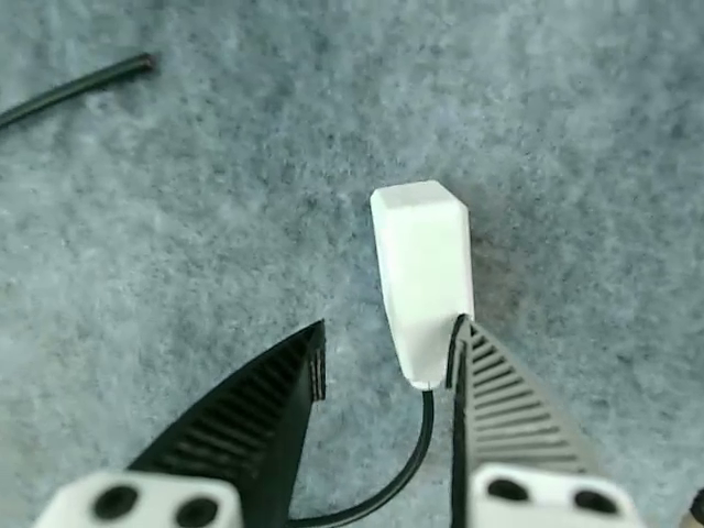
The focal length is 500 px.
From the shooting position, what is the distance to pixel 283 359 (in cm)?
11.5

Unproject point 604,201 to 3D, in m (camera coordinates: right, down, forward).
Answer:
(0.067, -0.017, 0.133)

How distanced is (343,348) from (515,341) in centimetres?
5.3

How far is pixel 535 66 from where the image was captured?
0.125 m

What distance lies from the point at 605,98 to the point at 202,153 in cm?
10.9

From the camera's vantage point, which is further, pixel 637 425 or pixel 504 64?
pixel 637 425

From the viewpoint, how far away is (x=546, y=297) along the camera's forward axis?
144 millimetres

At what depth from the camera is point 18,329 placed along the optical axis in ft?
0.589

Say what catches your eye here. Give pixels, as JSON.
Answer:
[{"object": "white outlet socket", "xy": [424, 275]}]

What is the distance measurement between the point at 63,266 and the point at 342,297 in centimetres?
9.5

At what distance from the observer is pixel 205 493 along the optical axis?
0.074 meters

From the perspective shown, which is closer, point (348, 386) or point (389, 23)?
point (389, 23)

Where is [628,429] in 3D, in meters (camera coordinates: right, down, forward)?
(0.085, 0.051, 0.153)

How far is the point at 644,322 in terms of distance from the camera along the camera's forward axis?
0.142 m

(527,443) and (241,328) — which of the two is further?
(241,328)

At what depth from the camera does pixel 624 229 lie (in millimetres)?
134

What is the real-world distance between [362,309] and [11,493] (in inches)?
7.04

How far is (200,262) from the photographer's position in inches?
6.22
